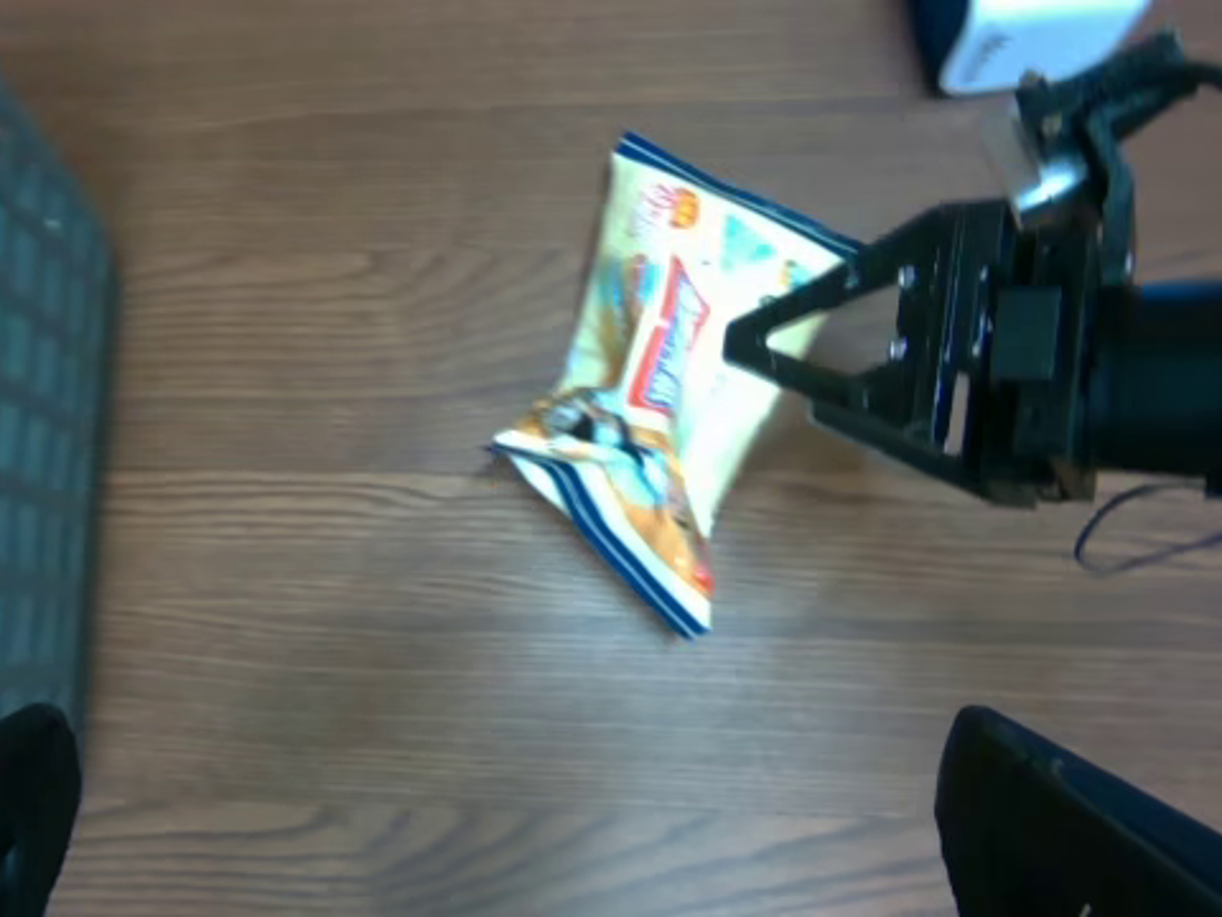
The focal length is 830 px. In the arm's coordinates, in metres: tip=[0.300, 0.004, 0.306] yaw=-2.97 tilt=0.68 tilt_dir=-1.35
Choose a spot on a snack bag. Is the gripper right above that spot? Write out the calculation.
Snack bag: at (625, 447)
Where the gripper would land: (515, 676)
Gap right in the image ≈ 0.047 m
Gap up in the image ≈ 0.098 m
Image right, in the arm's axes = (cos(yaw), sin(yaw)) = (cos(-2.97), sin(-2.97)) = (-0.985, -0.171)
Image up, in the arm's axes = (-sin(yaw), cos(yaw)) = (0.171, -0.985)
Move = gap right * image right + gap up * image up = 0.047 * (-0.985, -0.171) + 0.098 * (0.171, -0.985) = (-0.030, -0.105) m
Goal = tip + move = (0.300, 0.004) + (-0.030, -0.105) = (0.270, -0.101) m
Distance to move = sqrt((-0.030)^2 + (-0.105)^2) = 0.109 m
Lined up (within 0.02 m)? 0.109 >= 0.02, so no
